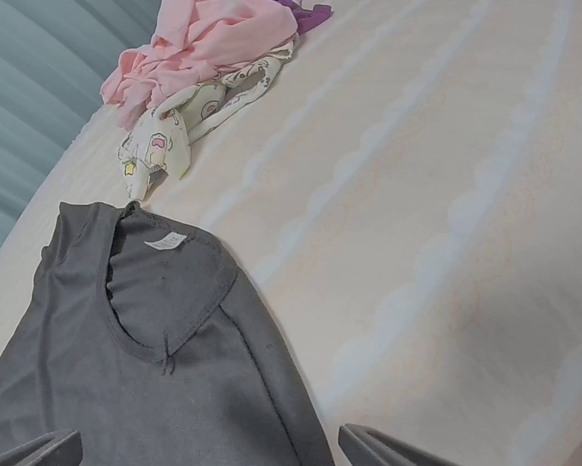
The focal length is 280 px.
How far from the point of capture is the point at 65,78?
3.480ft

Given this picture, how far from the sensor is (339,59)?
0.876 ft

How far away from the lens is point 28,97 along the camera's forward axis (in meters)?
0.963

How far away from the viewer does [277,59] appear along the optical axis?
307 millimetres

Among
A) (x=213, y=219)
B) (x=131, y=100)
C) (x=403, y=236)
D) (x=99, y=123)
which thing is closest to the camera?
(x=403, y=236)

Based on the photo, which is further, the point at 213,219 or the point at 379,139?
the point at 213,219

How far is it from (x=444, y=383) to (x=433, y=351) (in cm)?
1.3

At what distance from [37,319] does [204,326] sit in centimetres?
31.0

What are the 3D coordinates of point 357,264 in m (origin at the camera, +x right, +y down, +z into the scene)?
(0.033, 0.015, 0.145)

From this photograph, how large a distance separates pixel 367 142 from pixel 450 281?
0.105 metres

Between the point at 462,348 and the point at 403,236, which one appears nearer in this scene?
the point at 462,348

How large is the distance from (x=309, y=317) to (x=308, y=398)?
0.039 m

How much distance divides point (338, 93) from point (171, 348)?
23.2cm

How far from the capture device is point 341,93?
0.768ft

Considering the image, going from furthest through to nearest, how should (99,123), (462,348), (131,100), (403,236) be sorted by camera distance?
1. (99,123)
2. (131,100)
3. (403,236)
4. (462,348)

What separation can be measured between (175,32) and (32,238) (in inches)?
25.43

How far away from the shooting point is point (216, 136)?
0.952ft

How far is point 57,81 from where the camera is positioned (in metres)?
1.039

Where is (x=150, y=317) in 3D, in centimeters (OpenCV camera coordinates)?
(-10.0, 6.0, 18.2)

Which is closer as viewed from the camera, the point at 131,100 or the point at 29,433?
the point at 29,433

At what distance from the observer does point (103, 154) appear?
50.7 centimetres

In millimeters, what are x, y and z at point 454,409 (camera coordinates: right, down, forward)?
(67, 62, 94)

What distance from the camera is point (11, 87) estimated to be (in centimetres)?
88.7
